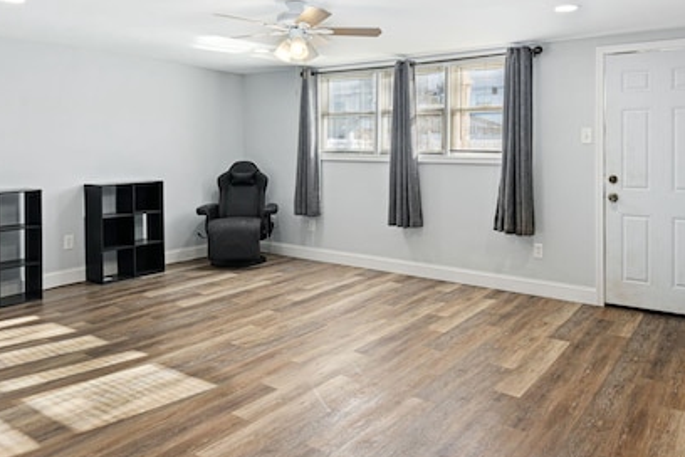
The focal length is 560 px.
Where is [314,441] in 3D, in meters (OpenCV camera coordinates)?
(-0.11, 0.94, 2.58)

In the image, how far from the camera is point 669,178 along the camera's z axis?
4.06 m

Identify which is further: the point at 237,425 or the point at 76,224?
the point at 76,224

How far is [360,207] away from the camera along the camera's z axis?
6.23m

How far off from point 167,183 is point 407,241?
2.80m

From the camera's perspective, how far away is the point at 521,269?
499 cm

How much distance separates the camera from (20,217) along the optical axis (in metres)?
5.32

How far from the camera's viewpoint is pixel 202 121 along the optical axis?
6812mm

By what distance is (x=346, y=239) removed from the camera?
6.39 metres

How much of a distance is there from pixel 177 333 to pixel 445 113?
10.2 feet

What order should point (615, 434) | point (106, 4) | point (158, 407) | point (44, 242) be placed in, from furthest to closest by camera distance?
point (44, 242) > point (106, 4) > point (158, 407) > point (615, 434)

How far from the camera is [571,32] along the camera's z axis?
13.9 ft

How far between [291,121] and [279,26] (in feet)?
9.89

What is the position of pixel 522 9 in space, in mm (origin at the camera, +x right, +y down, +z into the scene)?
(1214, -1474, 3578)

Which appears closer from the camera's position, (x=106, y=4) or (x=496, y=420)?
(x=496, y=420)

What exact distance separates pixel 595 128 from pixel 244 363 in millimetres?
3244

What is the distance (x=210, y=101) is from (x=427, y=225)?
311 cm

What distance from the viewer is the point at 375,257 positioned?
6.12 m

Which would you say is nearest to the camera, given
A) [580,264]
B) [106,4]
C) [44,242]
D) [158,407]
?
[158,407]

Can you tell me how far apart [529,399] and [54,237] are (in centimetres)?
469

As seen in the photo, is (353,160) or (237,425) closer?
(237,425)

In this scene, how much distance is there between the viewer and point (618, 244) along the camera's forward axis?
4.37 metres

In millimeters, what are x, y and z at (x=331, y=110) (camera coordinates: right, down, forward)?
(-111, -1378, 6485)
